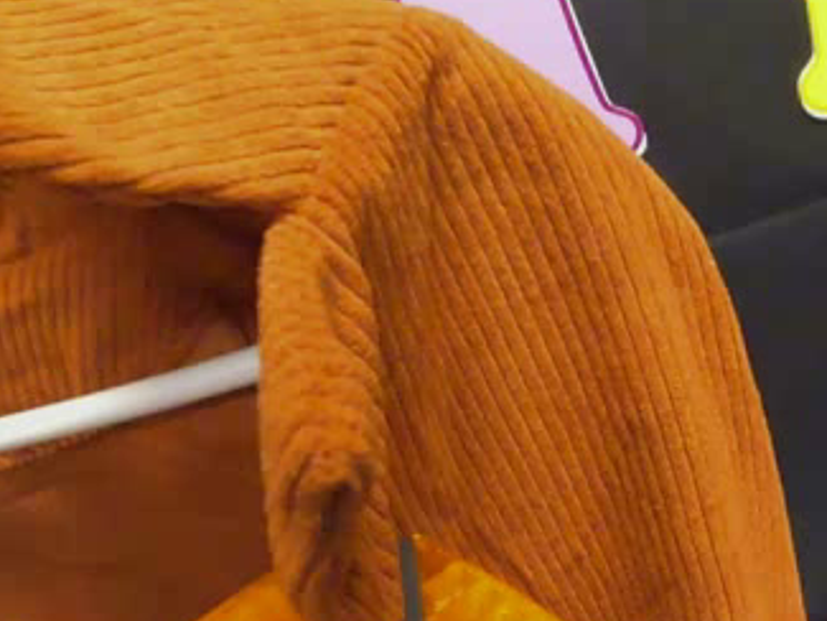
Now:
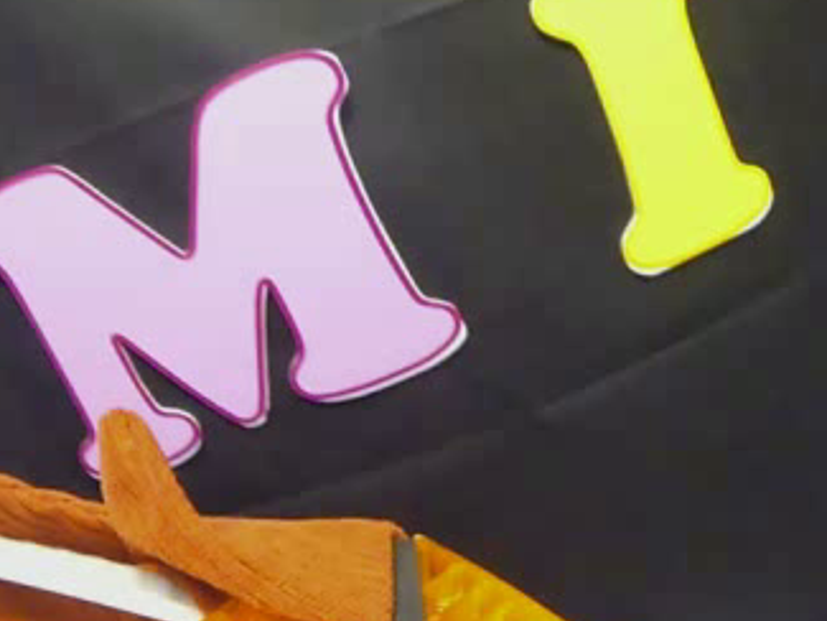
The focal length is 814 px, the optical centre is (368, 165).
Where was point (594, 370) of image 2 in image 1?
[759, 207]
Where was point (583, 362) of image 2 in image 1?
[751, 197]
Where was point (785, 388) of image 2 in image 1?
out of view
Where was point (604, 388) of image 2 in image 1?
[765, 226]
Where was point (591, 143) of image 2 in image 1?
out of view
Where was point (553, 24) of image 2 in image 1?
out of view
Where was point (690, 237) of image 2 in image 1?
out of view
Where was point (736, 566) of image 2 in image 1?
out of view
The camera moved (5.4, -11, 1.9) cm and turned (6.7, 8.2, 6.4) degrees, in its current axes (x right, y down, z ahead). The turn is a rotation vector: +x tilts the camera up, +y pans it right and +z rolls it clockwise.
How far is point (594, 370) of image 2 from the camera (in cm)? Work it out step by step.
In image 1: (759, 207)
Lens distortion: too large to triangulate
Depth by eye ≈ 63.9 cm
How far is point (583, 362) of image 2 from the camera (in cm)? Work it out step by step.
In image 1: (751, 197)
Lens distortion: too large to triangulate
Depth by eye ≈ 63.8 cm
